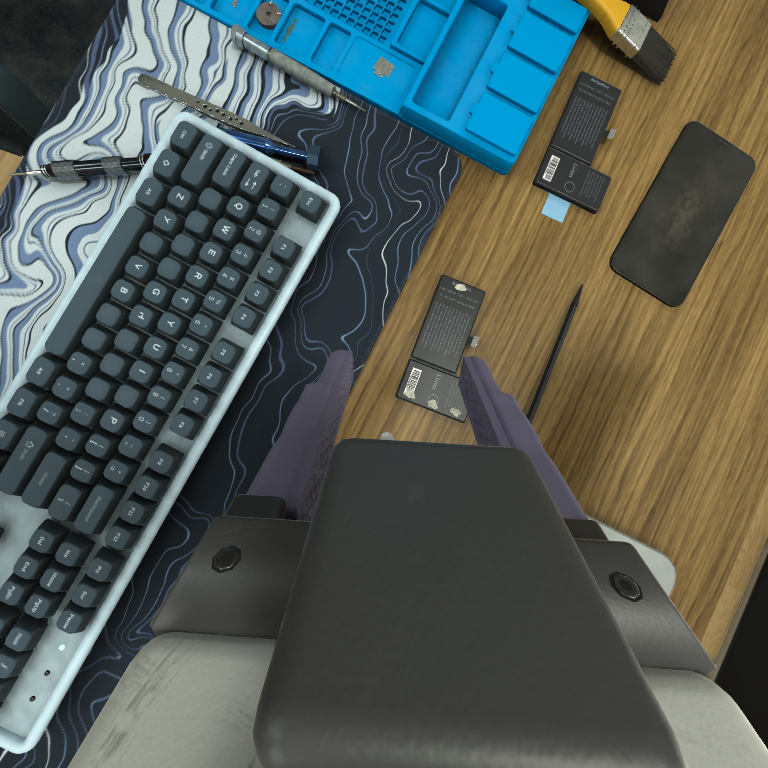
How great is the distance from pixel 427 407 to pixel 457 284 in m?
0.103

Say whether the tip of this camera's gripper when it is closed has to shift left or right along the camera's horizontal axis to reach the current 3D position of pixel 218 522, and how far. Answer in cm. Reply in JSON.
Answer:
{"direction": "left", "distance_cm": 4.4}

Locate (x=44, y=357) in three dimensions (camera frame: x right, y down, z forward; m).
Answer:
(-0.229, -0.018, 0.215)

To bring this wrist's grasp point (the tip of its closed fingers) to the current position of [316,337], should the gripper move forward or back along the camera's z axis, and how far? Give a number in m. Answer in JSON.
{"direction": "forward", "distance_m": 0.085}

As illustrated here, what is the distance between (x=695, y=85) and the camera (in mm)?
282

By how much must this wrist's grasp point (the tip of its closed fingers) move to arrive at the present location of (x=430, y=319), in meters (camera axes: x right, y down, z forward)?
(0.026, -0.044, 0.089)

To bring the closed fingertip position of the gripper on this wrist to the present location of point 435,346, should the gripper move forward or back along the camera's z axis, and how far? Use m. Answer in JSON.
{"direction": "forward", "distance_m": 0.089}

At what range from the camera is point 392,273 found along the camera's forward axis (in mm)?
258

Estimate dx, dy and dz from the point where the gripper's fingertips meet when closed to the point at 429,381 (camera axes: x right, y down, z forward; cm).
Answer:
(2.5, 0.6, 8.8)

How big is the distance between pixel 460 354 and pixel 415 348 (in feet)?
0.121

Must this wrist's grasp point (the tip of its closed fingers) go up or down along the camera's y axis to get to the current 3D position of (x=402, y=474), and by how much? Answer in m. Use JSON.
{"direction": "down", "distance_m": 0.021}

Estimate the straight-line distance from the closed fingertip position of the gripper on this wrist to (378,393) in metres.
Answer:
0.093

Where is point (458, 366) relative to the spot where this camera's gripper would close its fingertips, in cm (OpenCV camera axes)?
(4.9, -0.6, 9.4)

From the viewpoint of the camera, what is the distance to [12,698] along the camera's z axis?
21.9 cm

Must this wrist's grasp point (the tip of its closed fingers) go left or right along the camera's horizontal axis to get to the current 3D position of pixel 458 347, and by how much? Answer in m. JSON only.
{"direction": "right", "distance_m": 0.048}

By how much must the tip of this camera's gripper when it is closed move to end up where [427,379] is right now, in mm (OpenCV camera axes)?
(23, 5, 88)

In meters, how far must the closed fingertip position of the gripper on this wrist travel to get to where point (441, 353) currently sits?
0.097

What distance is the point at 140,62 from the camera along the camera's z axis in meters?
0.250

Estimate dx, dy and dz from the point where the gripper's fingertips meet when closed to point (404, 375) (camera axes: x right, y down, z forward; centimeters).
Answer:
(0.5, 0.2, 8.7)

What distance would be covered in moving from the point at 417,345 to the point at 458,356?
3.4 centimetres
